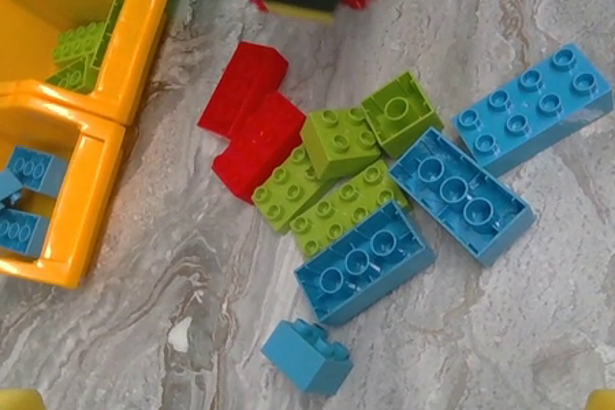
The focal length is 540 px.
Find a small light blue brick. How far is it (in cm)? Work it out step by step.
Position in the image: (41, 171)
Edges: (30, 188), (42, 152)
Apparent span = √((42 − 30)² + (188 − 152)²) = 38 px
True span ≈ 3.1 cm
Depth = focal length × true span / apparent span = 540 × 3.1 / 38 = 44.1 cm
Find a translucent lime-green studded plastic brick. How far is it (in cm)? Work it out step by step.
Position in the image: (399, 112)
Edges: (374, 133), (426, 97)
Apparent span = √((426 − 374)² + (133 − 97)²) = 63 px
True span ≈ 3.2 cm
Depth = focal length × true span / apparent span = 540 × 3.2 / 63 = 27.4 cm
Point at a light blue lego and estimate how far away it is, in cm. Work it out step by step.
Position in the image: (561, 94)
Edges: (515, 79), (555, 142)
Apparent span = √((555 − 515)² + (142 − 79)²) = 75 px
True span ≈ 3.5 cm
Depth = focal length × true span / apparent span = 540 × 3.5 / 75 = 25.2 cm
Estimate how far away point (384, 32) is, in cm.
32.4
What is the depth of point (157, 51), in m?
0.436
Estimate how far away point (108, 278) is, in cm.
38.4
